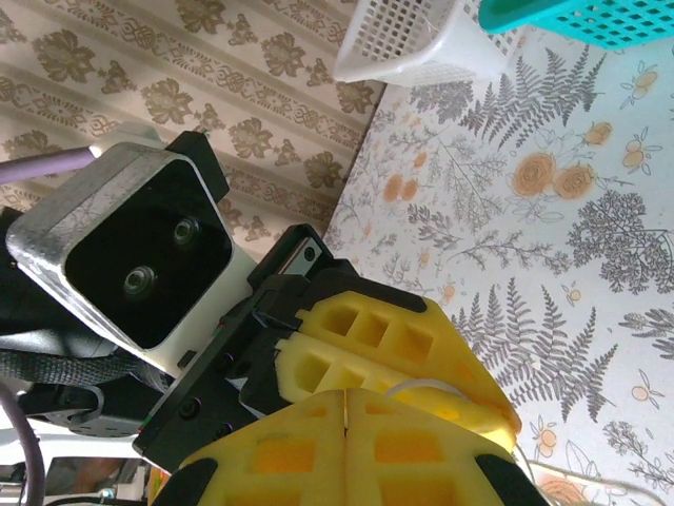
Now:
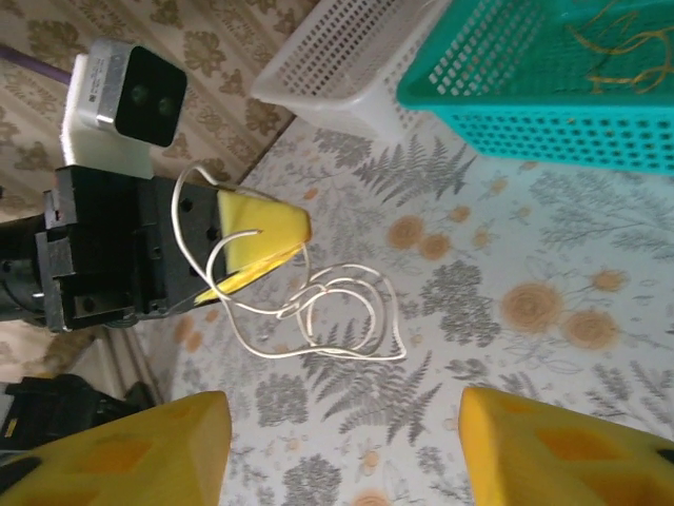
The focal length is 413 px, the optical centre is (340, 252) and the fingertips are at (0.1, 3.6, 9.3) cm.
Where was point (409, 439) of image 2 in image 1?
[590, 413]
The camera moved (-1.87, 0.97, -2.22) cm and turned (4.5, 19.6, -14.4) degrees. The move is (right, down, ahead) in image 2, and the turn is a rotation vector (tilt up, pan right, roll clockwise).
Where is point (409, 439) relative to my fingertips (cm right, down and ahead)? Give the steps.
In image 1: (590, 413)
Lens distortion: small
Corrected for the turn = (590, 413) rotated by (-4.5, -19.6, 14.4) degrees = (386, 467)
Shift in y = 467 − 439 = 28 px
Pixels from centre = 467 − 252 = 215 px
Depth = (focal length × move down − pixels from centre × move ahead) ÷ shift = (413 × 0.97 − 215 × (-2.22)) ÷ 28 = (400.61 − (-477.3)) ÷ 28 = 877.91 ÷ 28 = 31.4 cm
Right of the camera = (x − centre x) × depth ÷ focal length = (409 − 340) × 31.4 ÷ 413 = 5.2 cm
Down from the camera = (y − centre y) × depth ÷ focal length = (439 − 252) × 31.4 ÷ 413 = 14.2 cm
From the fingertips = (right, down, depth) − fingertips = (5.2, 14.2, 31.4) − (0.1, 3.6, 9.3) = (5.1, 10.6, 22.1) cm
Between the fingers? no
